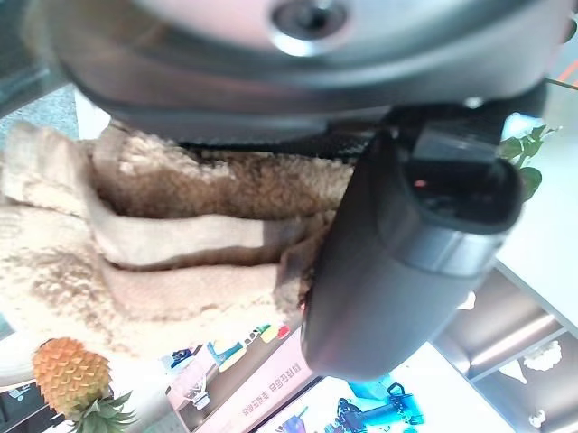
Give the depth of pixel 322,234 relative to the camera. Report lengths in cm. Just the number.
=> 8.5
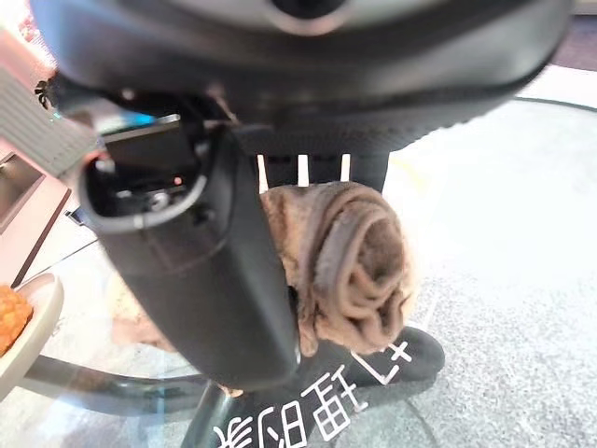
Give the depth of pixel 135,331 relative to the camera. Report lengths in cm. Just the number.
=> 13.7
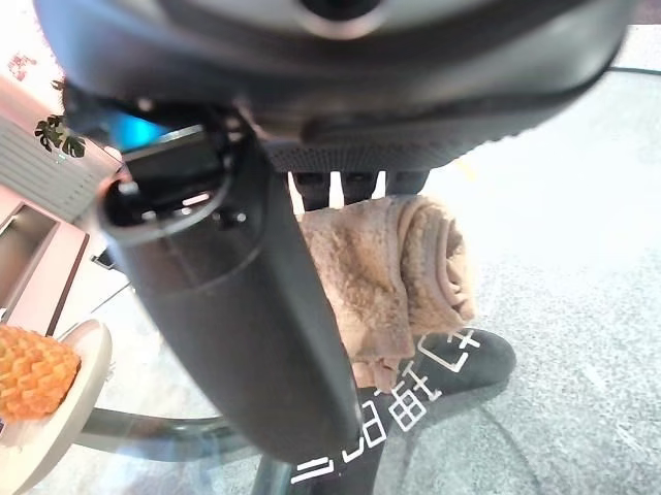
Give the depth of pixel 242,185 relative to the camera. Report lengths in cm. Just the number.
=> 6.2
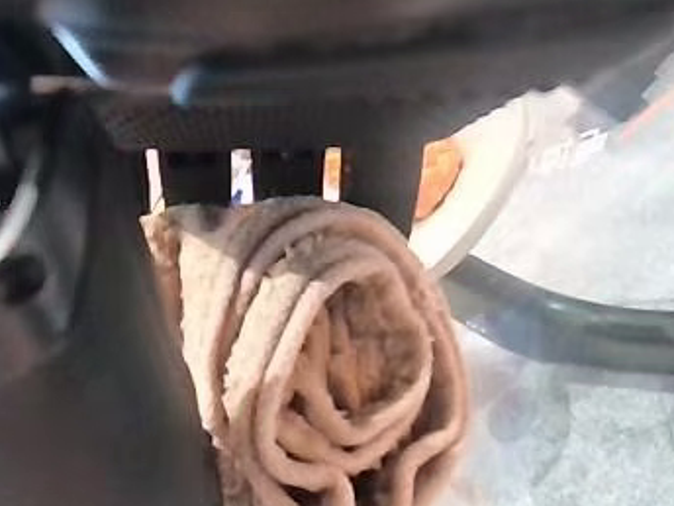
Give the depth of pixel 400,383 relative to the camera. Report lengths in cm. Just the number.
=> 9.2
